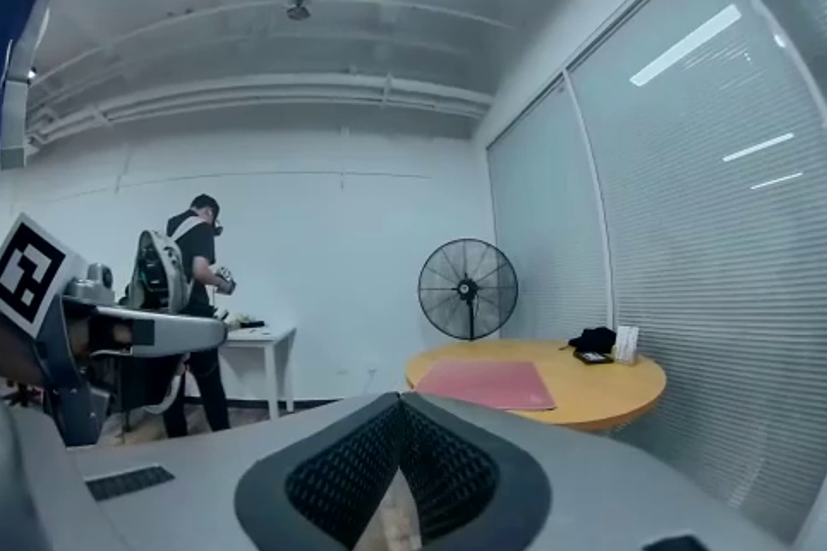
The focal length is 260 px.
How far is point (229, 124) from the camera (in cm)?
201.8
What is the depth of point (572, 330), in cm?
133.0
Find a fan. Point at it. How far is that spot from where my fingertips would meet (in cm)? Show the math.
Where the fingertips would meet: at (391, 389), depth ≈ 10.7 cm
Fan: at (469, 282), depth ≈ 189.1 cm
Forward = object depth - fingertip depth = 189.1 - 10.7 = 178.4 cm
Right of the fingertips ≈ 47.0 cm
Down from the fingertips ≈ 5.6 cm
Straight-line distance = √(forward² + right² + down²) = √(178.4² + 47.0² + 5.6²) = 184.6 cm
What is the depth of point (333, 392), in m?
1.970
